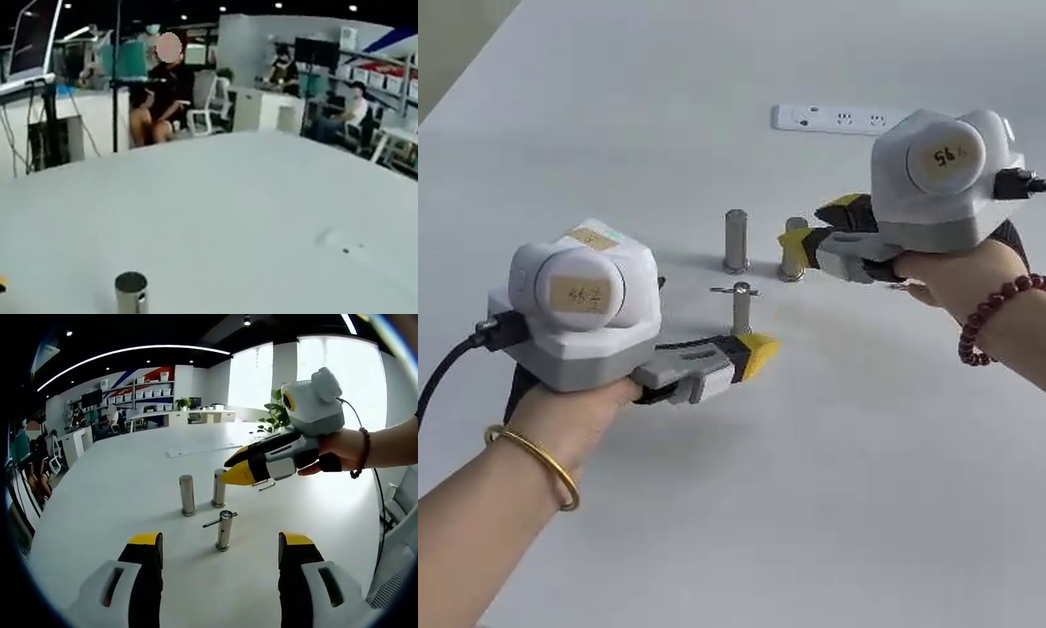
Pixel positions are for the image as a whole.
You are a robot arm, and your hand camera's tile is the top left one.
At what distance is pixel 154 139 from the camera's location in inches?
87.83

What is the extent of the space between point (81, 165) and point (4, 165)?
159.5cm

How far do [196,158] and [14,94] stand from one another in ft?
1.373

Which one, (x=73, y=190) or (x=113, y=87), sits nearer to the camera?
(x=73, y=190)

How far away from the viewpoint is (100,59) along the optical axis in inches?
68.56

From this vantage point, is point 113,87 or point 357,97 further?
point 357,97

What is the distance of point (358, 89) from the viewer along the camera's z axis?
3915mm

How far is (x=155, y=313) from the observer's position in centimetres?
19.8

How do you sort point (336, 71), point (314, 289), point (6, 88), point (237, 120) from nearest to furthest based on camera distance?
point (314, 289)
point (6, 88)
point (237, 120)
point (336, 71)

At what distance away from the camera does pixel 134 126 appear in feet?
7.336

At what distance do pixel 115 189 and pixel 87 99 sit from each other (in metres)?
1.726

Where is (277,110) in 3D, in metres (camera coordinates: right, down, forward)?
(0.869, -0.618, 3.536)

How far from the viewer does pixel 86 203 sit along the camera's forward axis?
14.38 inches

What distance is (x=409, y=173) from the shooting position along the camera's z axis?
345.3 centimetres

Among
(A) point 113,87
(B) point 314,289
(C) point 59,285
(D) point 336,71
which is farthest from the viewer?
(D) point 336,71

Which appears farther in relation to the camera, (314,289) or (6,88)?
(6,88)

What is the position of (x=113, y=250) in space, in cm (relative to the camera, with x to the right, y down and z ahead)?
(-9.8, 9.6, 27.1)

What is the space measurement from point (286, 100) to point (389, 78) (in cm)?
226.9

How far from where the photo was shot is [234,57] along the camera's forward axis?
5875mm

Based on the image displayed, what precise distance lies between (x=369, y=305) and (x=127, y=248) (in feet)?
0.862

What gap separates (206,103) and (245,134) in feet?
5.675

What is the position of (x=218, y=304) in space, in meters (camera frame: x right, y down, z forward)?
(0.011, 0.122, 0.216)

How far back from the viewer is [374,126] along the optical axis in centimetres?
371.5
